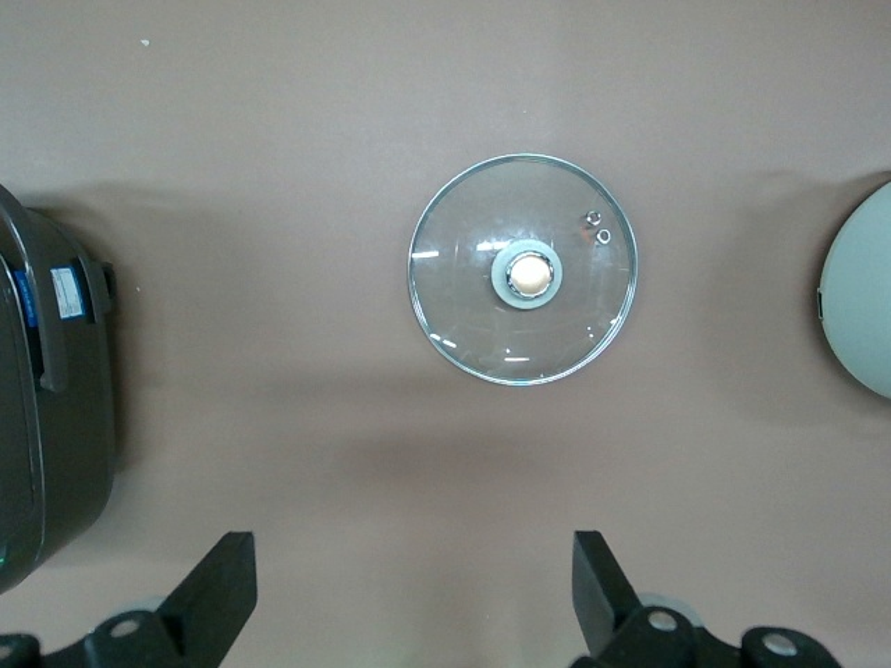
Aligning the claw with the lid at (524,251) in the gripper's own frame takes 0.081 meters right and 0.116 meters up.
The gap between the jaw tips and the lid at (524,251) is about 0.391 meters.
